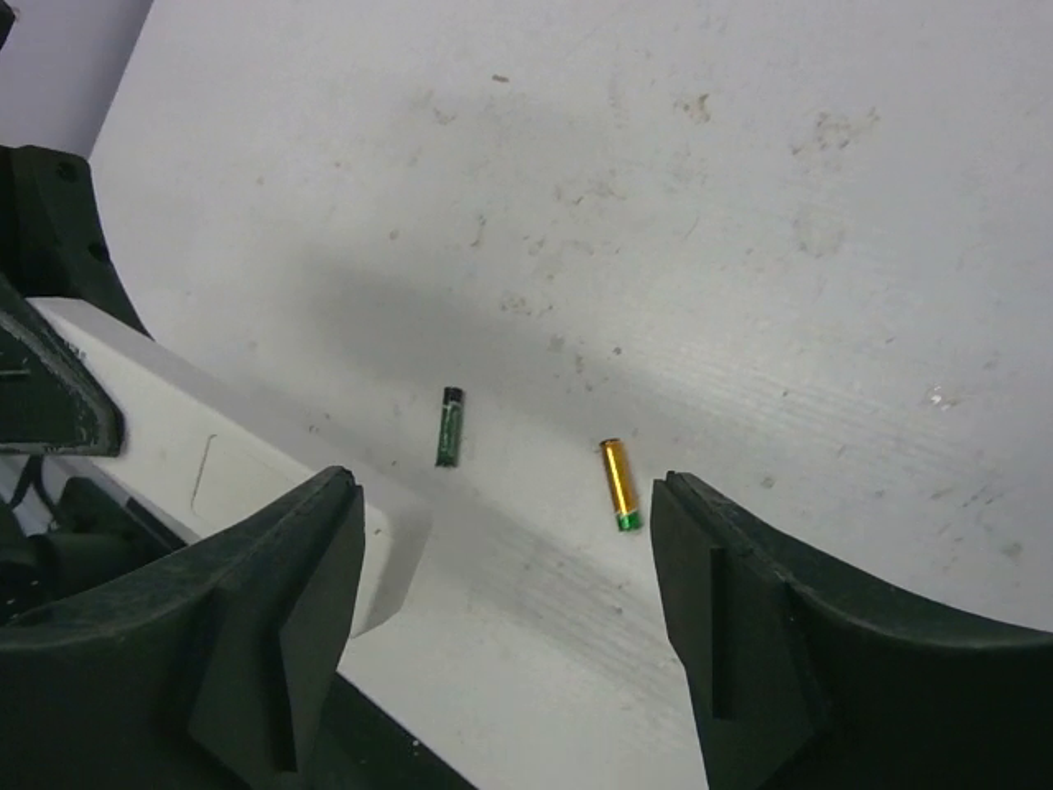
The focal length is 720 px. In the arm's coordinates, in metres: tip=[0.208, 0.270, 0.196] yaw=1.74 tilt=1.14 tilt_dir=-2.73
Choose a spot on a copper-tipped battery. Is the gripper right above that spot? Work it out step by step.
Copper-tipped battery: pixel (616, 460)
Going straight down, the gripper lands at: (719, 513)
Offset right in the picture ≈ -0.044 m
Offset up in the picture ≈ 0.025 m
Picture right, in the arm's axes = (cos(yaw), sin(yaw)) = (cos(1.74), sin(1.74)) = (-0.168, 0.986)
Picture up, in the arm's axes = (-sin(yaw), cos(yaw)) = (-0.986, -0.168)
Move = offset right × picture right + offset up × picture up = -0.044 × (-0.168, 0.986) + 0.025 × (-0.986, -0.168) = (-0.017, -0.048) m
New position = tip + move = (0.208, 0.270) + (-0.017, -0.048) = (0.191, 0.222) m
Distance to move = √((-0.017)² + (-0.048)²) = 0.051 m
Lined up (within 0.02 m)? 0.051 ≥ 0.02, so no
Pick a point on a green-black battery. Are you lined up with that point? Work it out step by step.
Green-black battery: pixel (451, 412)
Going straight down, the gripper lands at: (719, 513)
Offset right in the picture ≈ -0.137 m
Offset up in the picture ≈ 0.056 m
Picture right, in the arm's axes = (cos(yaw), sin(yaw)) = (cos(1.74), sin(1.74)) = (-0.168, 0.986)
Picture up, in the arm's axes = (-sin(yaw), cos(yaw)) = (-0.986, -0.168)
Move = offset right × picture right + offset up × picture up = -0.137 × (-0.168, 0.986) + 0.056 × (-0.986, -0.168) = (-0.032, -0.144) m
New position = tip + move = (0.208, 0.270) + (-0.032, -0.144) = (0.176, 0.126) m
Distance to move = √((-0.032)² + (-0.144)²) = 0.148 m
Lined up (within 0.02 m)? 0.148 ≥ 0.02, so no
